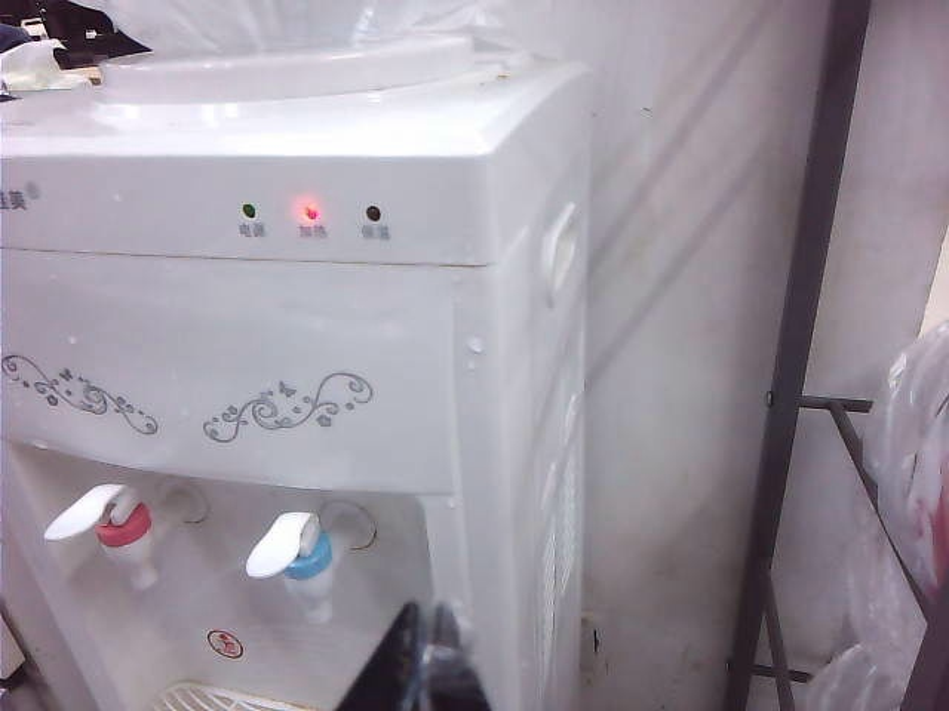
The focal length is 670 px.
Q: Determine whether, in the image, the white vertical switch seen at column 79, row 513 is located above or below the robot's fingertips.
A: above
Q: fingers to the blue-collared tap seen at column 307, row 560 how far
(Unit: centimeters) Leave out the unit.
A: 22.3
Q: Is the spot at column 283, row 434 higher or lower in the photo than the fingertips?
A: higher
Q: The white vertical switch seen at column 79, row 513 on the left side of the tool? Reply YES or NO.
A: YES
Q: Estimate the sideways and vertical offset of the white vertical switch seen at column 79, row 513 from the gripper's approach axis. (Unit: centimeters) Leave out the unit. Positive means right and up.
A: [-18.1, -14.6]
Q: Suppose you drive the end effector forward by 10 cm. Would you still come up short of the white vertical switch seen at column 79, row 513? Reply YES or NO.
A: YES
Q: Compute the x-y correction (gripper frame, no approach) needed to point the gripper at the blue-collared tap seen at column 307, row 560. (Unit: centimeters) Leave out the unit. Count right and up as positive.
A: [-7.2, -15.4]
